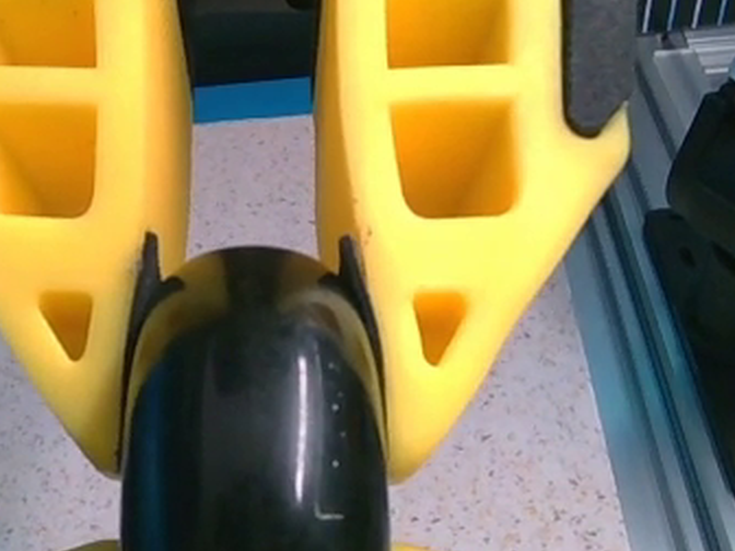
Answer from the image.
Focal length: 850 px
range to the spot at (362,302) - 0.074 metres.
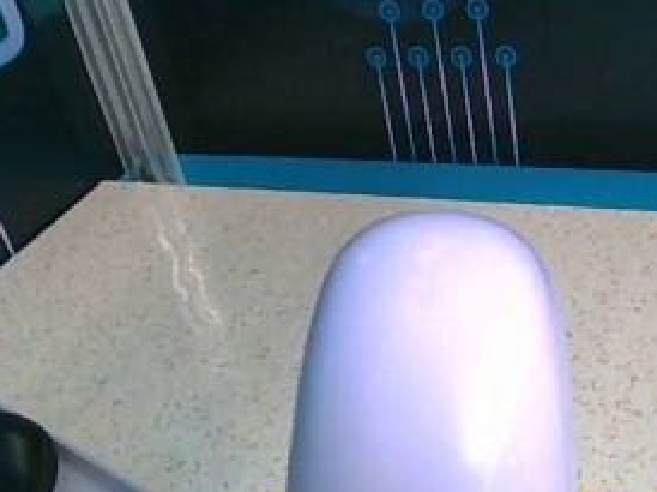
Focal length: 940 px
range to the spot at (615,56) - 0.671 metres.
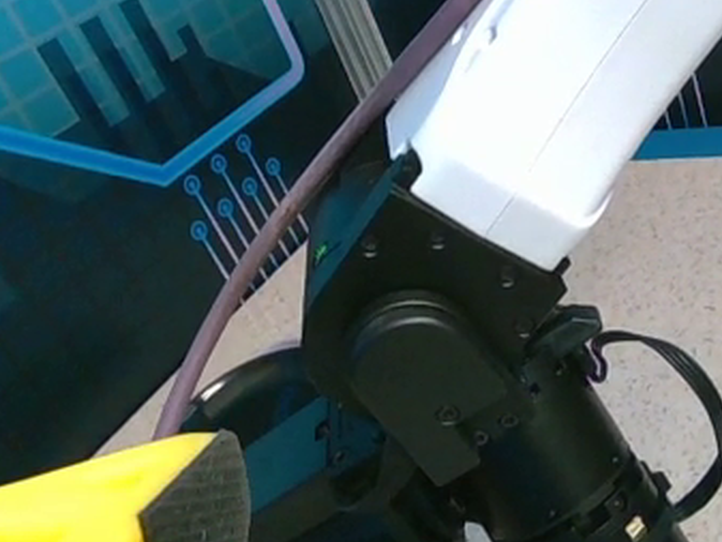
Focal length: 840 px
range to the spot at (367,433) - 0.260 metres.
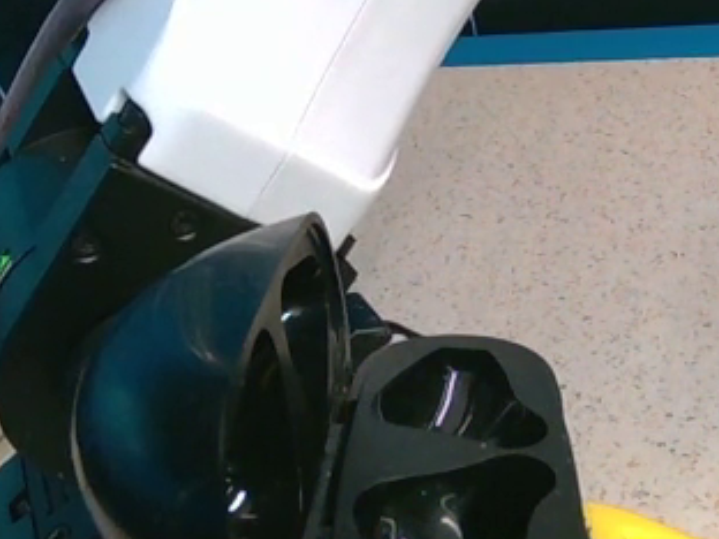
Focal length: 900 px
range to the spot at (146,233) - 0.164 metres.
